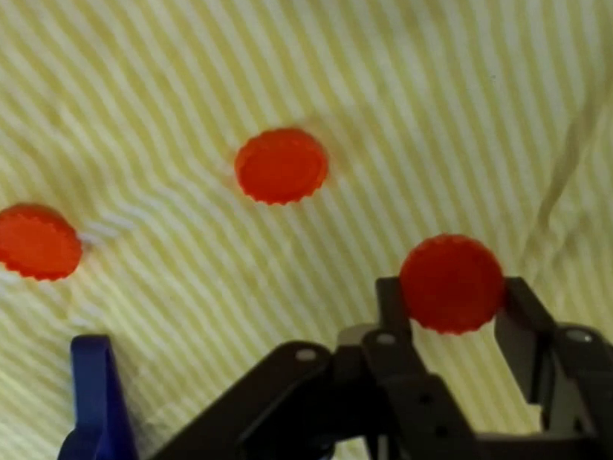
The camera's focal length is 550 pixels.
Estimate the distance from the camera to point x=386, y=88.
6.9 inches
Find which of point x=568, y=332 and the orange-red chip near x=454, y=275 lies farther from the camera.
the orange-red chip near x=454, y=275
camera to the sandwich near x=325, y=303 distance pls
not in frame
How far is point x=532, y=190 from me, looking through this camera?
7.4 inches
